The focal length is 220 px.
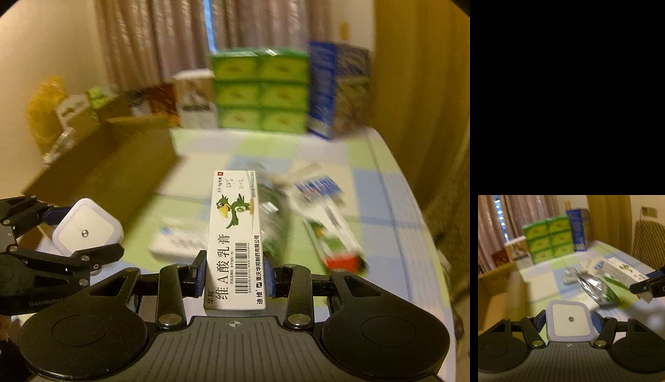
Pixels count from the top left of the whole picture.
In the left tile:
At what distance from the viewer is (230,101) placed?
58.7cm

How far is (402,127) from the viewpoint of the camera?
22.81 inches

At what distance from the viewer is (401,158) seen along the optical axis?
656 millimetres

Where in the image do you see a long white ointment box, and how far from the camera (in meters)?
(235, 235), 0.137 meters

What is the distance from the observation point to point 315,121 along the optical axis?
0.564 metres

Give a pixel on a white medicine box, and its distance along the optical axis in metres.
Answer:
(179, 241), 0.318 metres

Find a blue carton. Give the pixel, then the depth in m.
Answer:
[338,88], 0.464 m

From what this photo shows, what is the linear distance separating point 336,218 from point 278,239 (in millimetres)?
96

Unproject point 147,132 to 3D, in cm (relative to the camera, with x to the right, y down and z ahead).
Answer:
(-17.6, -14.1, 40.2)

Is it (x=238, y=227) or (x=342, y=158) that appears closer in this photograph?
(x=238, y=227)

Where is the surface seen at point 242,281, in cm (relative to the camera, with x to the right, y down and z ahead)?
(0.4, 4.4, 11.9)

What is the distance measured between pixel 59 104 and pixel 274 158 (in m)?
1.467

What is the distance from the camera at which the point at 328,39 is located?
1024mm

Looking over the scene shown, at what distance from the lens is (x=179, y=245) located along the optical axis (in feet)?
1.028

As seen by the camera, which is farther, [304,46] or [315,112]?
[304,46]

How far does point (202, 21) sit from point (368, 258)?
5.252ft

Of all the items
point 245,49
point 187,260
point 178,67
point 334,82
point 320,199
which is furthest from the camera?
point 178,67

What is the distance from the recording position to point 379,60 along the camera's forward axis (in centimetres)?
46.6

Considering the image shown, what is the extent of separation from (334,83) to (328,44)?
4.07 inches

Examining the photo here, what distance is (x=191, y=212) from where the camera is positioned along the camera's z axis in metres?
0.403

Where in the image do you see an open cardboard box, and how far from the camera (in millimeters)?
(117,165), 336 millimeters
